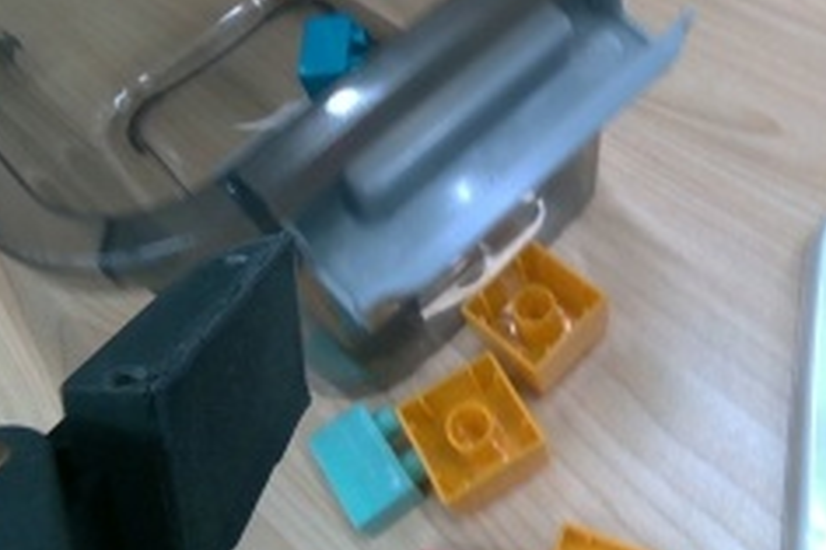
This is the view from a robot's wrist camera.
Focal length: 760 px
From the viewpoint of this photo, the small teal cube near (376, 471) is 21cm away.
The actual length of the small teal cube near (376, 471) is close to 3cm.
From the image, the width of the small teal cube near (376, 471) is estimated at 2cm.
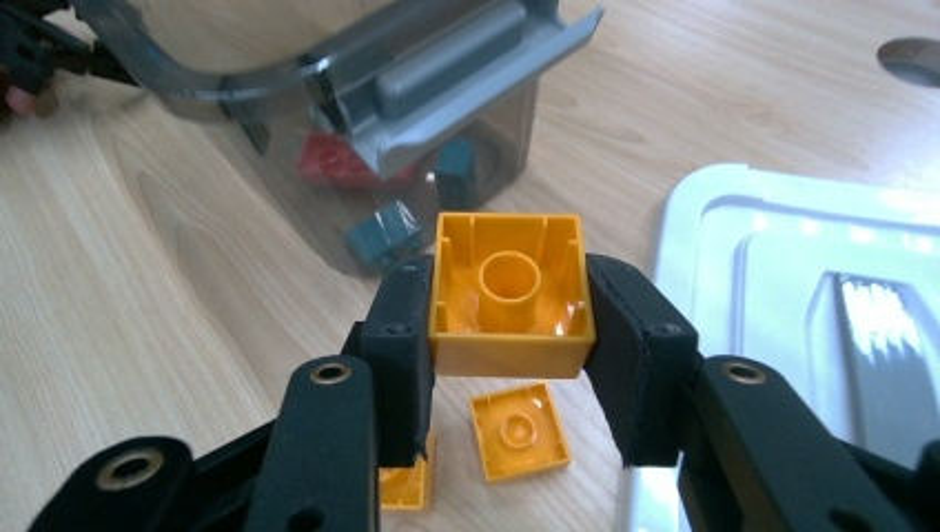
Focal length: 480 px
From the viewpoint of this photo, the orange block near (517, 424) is 18cm away.
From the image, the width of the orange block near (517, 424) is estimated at 3cm.
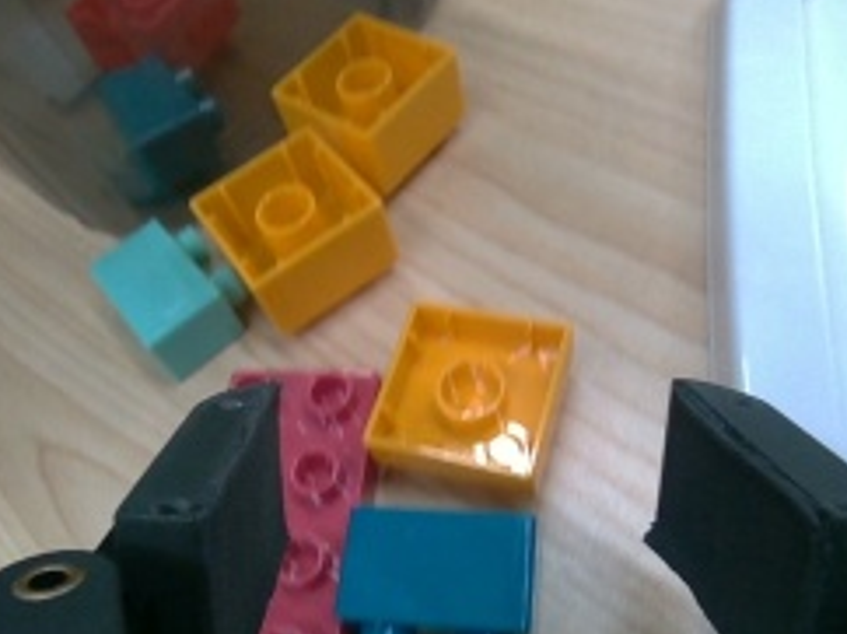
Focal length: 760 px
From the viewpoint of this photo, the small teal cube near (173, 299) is 16cm away.
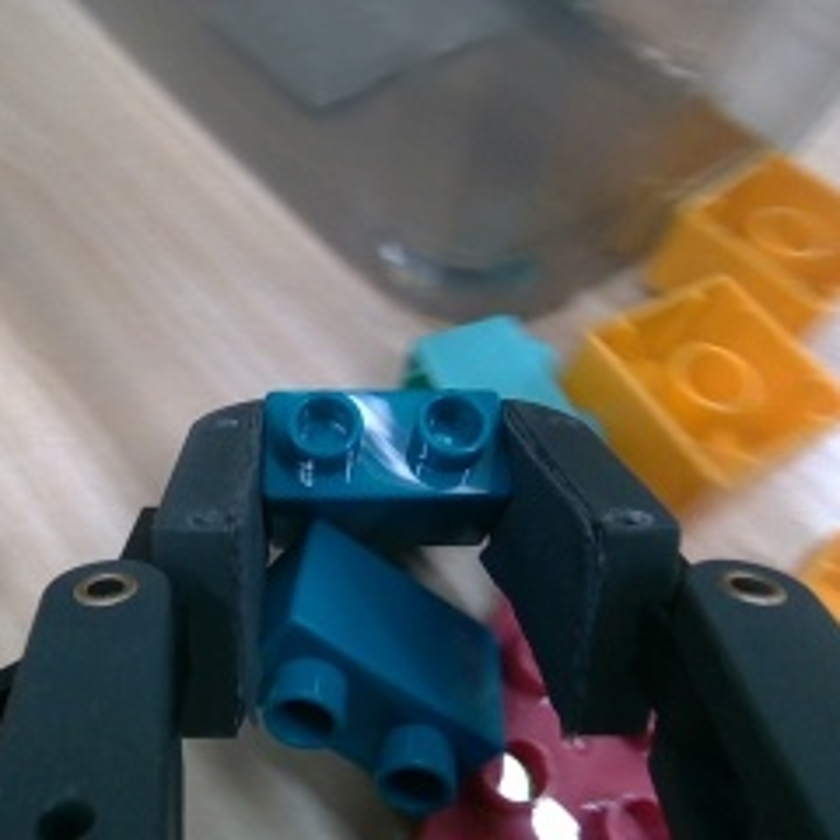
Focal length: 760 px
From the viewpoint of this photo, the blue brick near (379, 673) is 8cm away.
